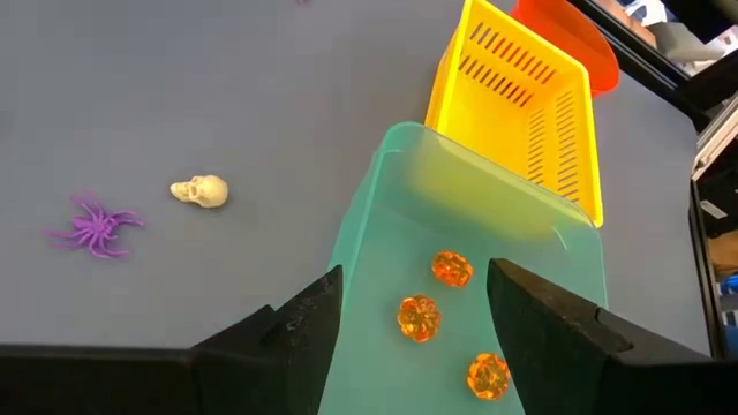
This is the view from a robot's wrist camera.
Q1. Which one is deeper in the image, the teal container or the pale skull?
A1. The teal container

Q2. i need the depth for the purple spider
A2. Around 15.8 centimeters

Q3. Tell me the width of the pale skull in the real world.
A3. Around 1.4 centimeters

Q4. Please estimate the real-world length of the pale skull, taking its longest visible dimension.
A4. Around 2.6 centimeters

